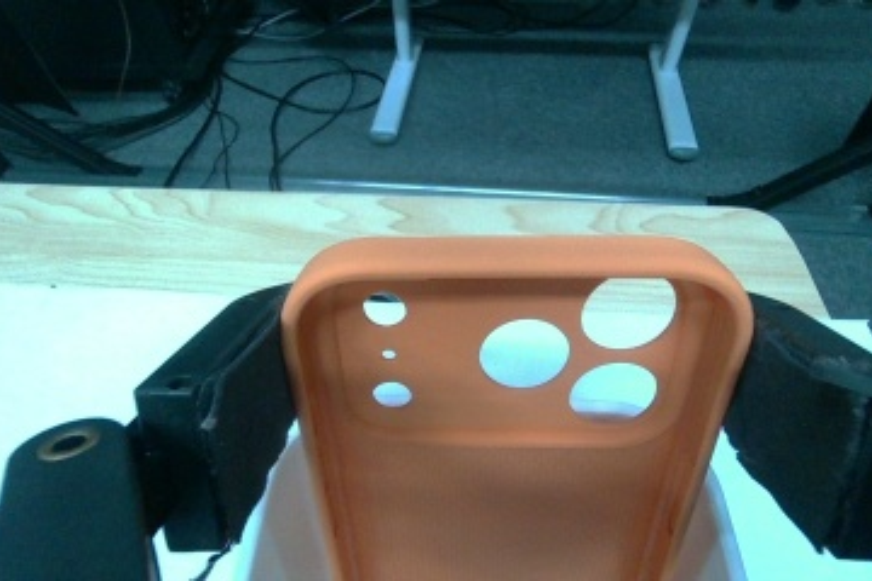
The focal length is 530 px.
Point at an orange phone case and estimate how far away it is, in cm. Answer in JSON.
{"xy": [483, 485], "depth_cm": 10.7}
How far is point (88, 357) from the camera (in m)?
0.245
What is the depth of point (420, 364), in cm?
9.3
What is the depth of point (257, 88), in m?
1.512
